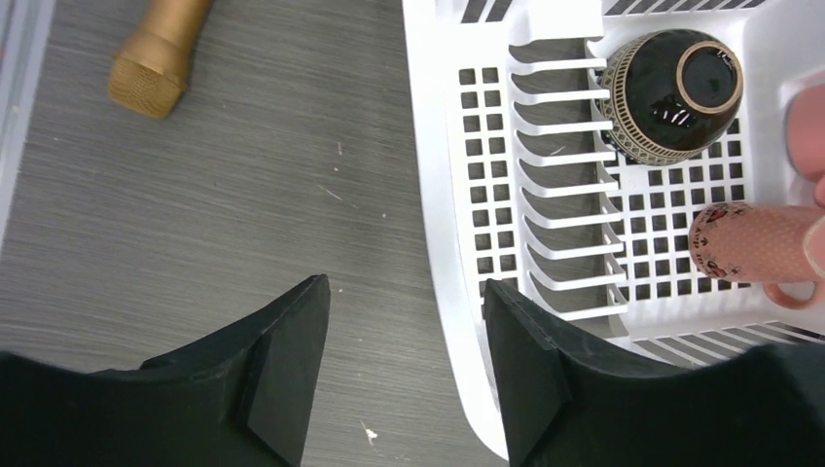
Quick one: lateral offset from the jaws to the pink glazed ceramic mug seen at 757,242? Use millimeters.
Estimate: 264 mm right.

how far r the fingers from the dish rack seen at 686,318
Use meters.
The gap is 0.337 m.

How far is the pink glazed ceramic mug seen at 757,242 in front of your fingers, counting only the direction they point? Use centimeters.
11.4 cm along the approach axis.

